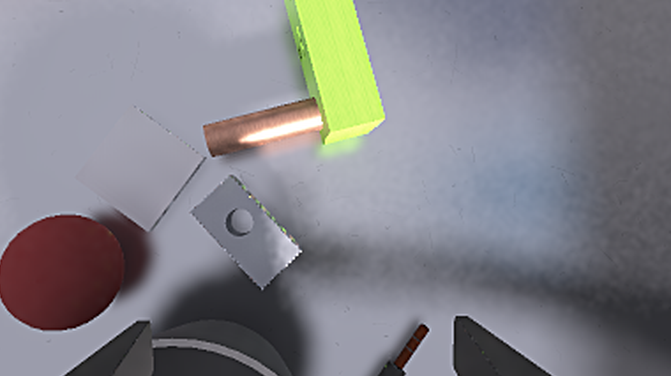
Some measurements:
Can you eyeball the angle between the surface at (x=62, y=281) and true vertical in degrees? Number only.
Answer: 65
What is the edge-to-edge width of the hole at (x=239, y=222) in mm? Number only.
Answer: 16
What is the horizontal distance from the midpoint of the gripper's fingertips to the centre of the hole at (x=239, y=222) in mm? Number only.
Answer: 45
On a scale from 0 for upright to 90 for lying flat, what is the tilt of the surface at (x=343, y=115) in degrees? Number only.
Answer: 90
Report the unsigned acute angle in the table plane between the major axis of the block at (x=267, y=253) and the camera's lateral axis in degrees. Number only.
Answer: 46
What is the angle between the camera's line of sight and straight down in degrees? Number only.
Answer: 6
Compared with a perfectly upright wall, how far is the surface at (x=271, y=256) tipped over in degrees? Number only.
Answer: 90
